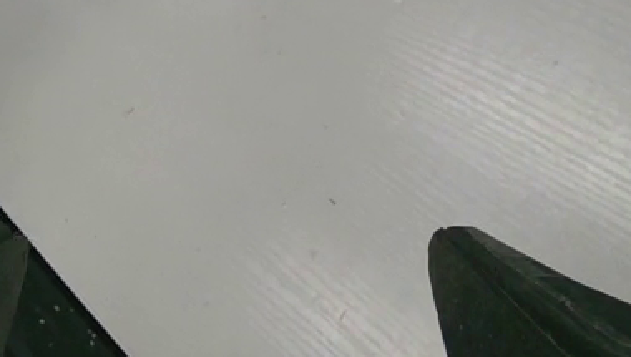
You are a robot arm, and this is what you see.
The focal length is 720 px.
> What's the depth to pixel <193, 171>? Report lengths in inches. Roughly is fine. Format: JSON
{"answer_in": 16}
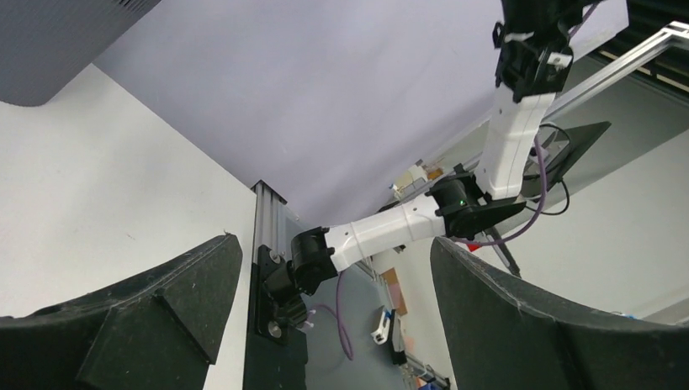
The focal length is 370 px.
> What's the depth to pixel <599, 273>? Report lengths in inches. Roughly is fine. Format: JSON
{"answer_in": 85}
